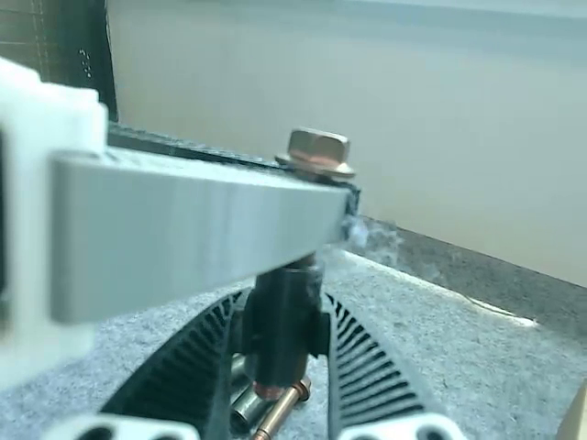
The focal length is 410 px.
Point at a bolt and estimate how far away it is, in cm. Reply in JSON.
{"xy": [316, 151], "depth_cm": 10.4}
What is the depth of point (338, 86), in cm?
49.8
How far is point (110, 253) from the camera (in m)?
0.06
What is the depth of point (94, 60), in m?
0.66
